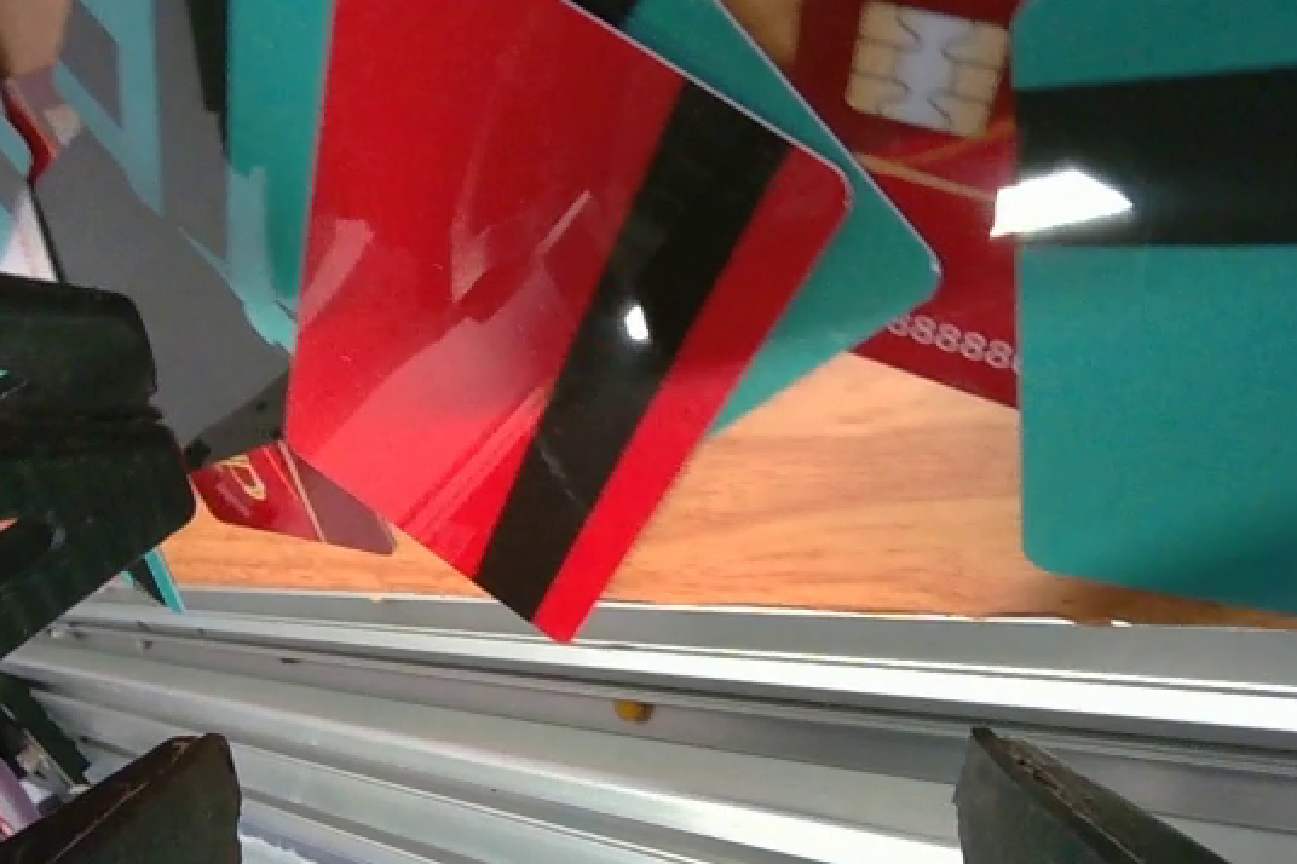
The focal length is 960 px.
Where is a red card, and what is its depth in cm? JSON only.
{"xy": [562, 243], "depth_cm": 9.9}
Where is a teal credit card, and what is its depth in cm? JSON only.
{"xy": [1191, 320], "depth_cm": 7.2}
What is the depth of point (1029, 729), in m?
0.113
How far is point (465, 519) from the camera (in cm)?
13.8
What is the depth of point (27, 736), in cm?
38.4
